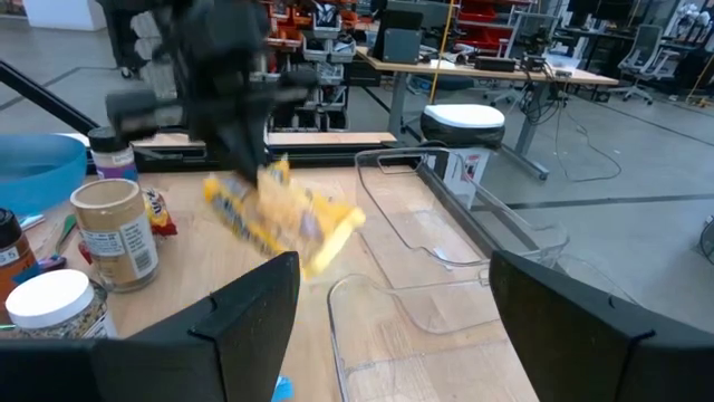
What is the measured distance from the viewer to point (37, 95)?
0.52 m

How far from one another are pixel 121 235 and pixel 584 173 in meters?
3.33

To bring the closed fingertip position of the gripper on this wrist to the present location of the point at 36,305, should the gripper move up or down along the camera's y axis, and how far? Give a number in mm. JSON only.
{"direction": "down", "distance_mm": 50}

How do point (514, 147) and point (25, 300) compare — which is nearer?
point (25, 300)

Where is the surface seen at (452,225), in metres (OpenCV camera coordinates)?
(0.147, 0.035, 0.565)

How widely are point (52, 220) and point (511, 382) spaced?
1.937 ft

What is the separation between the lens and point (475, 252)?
50.8 cm

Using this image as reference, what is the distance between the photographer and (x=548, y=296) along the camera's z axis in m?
0.08

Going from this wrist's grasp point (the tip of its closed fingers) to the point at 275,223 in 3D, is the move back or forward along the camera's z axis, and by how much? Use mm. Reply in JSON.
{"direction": "forward", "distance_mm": 177}

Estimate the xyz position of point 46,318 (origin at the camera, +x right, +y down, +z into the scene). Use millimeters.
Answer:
(-207, 77, 236)

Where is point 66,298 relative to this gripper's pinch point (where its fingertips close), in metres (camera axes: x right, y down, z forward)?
(-0.212, 0.048, 0.137)

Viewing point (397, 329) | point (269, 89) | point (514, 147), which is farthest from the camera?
point (514, 147)

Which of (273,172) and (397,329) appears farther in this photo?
(397,329)

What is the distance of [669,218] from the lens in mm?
2419

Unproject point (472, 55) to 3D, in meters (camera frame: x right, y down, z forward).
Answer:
(0.813, -1.050, 2.564)

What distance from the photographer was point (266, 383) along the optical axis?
3.17 inches

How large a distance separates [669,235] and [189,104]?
2867 mm

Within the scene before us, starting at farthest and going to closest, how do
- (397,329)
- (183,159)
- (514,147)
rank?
(514,147) > (183,159) > (397,329)

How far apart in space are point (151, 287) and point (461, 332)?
344 millimetres

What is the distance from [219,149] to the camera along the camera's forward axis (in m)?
0.32

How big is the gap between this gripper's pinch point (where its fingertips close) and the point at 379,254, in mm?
381

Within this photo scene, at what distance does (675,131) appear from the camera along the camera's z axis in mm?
4189

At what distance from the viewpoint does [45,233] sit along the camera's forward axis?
455mm

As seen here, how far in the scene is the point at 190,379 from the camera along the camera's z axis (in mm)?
51

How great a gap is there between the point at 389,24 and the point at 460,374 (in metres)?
2.07

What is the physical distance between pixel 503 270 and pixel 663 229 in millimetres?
2904
